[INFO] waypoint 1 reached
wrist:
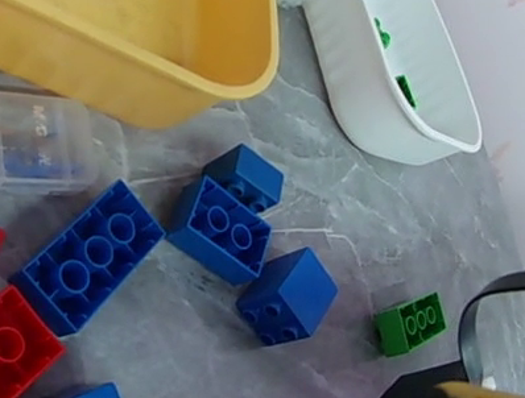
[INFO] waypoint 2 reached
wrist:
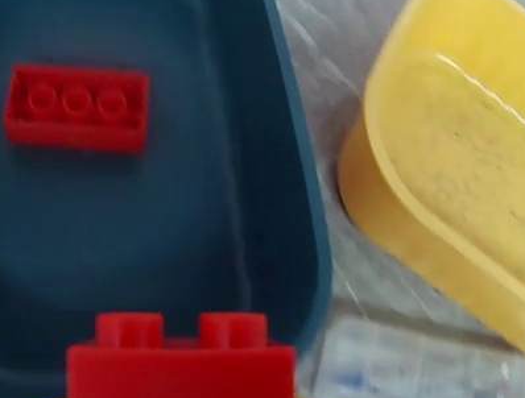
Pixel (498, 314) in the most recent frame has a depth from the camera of 9.8in.
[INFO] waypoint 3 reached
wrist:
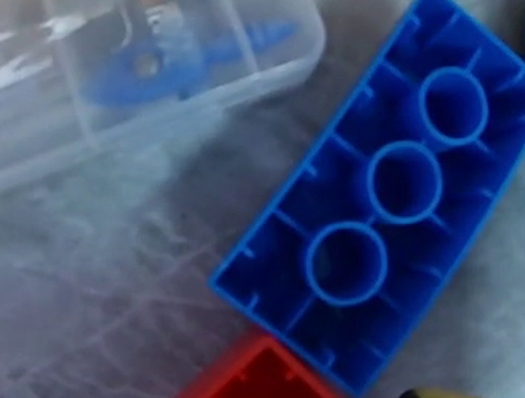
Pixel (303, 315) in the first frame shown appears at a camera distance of 10.8in.
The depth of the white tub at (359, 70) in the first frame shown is 15.2in.
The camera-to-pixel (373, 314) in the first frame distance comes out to 14.6in.
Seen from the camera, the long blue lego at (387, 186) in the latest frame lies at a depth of 3.7in.
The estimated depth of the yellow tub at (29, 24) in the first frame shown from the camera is 7.5in.
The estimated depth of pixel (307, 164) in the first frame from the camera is 14.6in.
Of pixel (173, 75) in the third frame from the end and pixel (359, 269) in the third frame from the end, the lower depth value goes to pixel (173, 75) in the third frame from the end.
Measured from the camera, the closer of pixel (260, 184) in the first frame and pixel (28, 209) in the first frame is pixel (28, 209) in the first frame.
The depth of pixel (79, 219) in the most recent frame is 4.2in.
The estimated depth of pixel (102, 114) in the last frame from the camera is 3.6in.
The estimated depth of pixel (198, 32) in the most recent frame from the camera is 3.7in.
